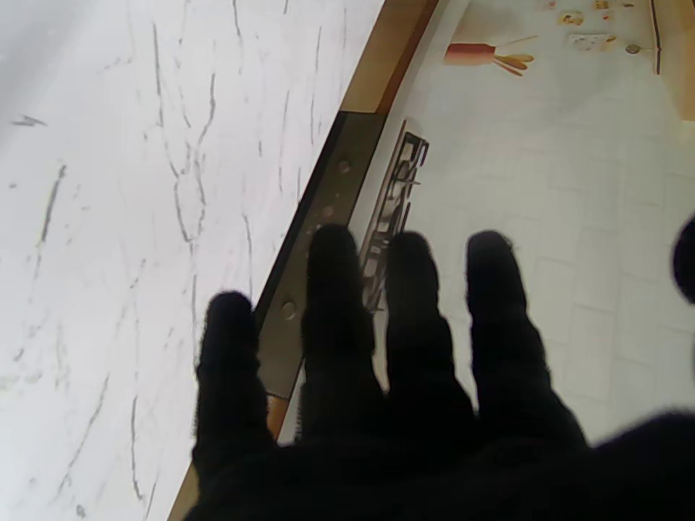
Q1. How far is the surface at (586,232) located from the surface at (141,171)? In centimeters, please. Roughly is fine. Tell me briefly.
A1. distance from the surface at (586,232) to the surface at (141,171) is roughly 62 centimeters

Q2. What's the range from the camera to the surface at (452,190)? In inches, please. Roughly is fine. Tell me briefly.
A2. Relative to the camera, the surface at (452,190) sits at a depth of 25 inches.

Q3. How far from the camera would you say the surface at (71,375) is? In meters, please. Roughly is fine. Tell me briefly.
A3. The depth of the surface at (71,375) is 0.25 meters.

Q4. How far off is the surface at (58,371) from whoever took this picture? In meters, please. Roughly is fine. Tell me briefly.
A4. The surface at (58,371) is at a depth of 0.24 meters.

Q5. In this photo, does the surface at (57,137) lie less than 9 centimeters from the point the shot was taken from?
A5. no

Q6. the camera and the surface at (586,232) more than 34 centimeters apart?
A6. yes

